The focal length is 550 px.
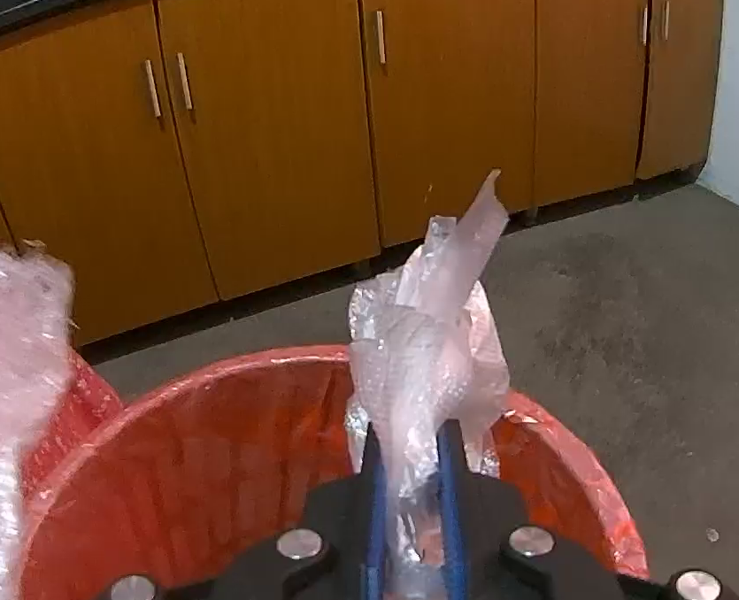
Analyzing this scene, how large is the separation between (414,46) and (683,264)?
824mm

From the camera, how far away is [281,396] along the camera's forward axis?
0.301 m

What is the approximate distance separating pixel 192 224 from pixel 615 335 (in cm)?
86.9

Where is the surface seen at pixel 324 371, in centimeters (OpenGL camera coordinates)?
(-2.5, -3.9, -29.5)

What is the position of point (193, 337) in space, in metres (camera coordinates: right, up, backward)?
(-0.384, -0.081, -1.139)

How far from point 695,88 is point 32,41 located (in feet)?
5.439

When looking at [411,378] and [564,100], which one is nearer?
[411,378]

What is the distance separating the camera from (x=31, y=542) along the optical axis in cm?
19.7

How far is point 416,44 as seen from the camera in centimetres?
100.1

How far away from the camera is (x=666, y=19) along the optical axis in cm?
114.9

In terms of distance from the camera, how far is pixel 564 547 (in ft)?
0.238

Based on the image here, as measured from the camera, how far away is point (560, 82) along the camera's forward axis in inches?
45.59

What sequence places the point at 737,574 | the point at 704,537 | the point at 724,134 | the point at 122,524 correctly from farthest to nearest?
1. the point at 724,134
2. the point at 704,537
3. the point at 737,574
4. the point at 122,524

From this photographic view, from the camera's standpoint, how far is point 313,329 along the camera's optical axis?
112.3 cm

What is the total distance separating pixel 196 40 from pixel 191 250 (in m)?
0.413

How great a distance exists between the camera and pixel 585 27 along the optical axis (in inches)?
43.41

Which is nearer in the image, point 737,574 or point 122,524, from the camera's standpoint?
point 122,524

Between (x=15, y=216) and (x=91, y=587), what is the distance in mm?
887

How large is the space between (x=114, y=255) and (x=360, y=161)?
0.533 meters

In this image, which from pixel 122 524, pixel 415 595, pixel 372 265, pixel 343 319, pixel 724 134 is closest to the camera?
pixel 415 595

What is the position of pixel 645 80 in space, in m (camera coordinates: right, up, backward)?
(0.731, 0.599, -1.239)

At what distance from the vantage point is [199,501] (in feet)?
0.985
